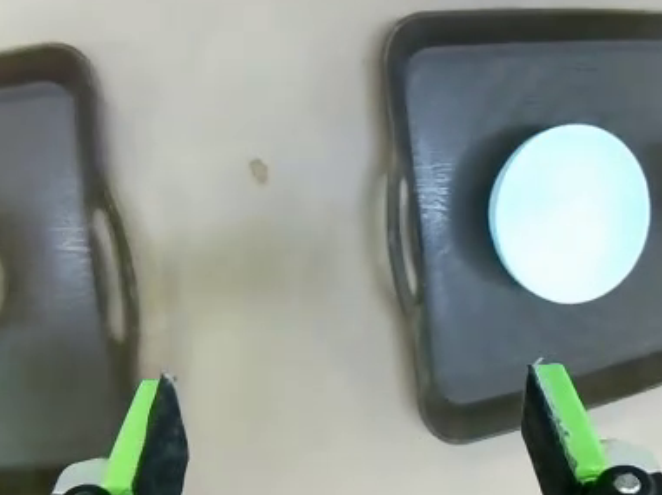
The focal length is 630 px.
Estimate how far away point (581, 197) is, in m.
0.39
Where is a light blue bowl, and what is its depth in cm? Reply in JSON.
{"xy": [570, 193], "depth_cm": 38.8}
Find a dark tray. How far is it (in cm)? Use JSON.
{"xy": [476, 80], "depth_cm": 42.6}
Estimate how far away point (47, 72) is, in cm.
33.7
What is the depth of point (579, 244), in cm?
39.1
